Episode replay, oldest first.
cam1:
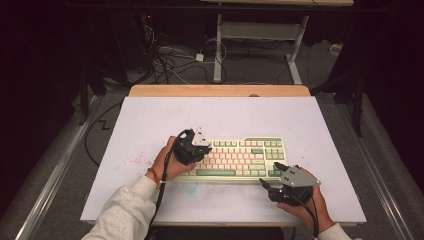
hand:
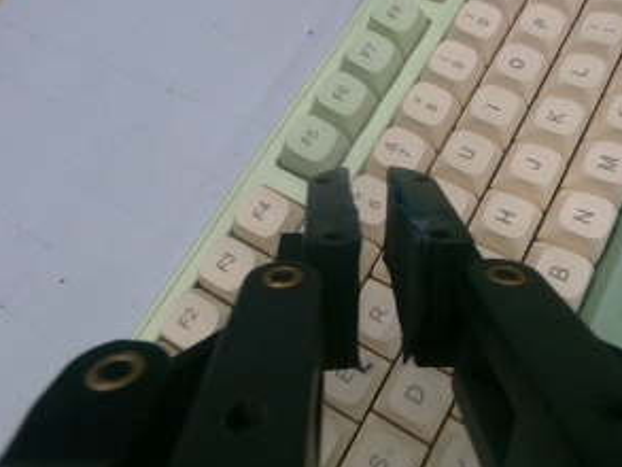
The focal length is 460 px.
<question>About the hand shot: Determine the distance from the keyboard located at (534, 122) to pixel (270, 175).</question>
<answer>86 millimetres.</answer>
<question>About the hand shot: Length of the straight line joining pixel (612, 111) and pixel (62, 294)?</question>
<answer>213 millimetres.</answer>
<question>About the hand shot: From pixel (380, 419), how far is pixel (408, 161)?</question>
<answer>75 millimetres.</answer>
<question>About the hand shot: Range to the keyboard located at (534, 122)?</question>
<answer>139 millimetres.</answer>
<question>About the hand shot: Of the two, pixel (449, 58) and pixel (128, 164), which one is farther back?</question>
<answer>Pixel (128, 164).</answer>
